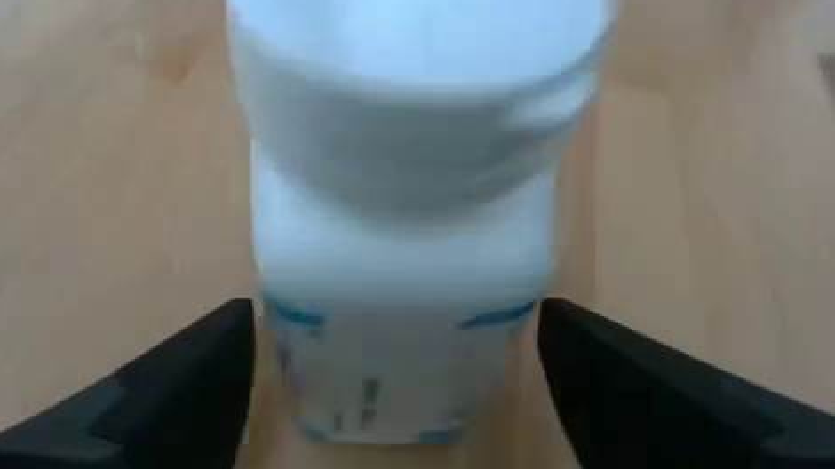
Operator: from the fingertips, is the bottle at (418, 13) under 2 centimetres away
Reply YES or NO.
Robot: NO
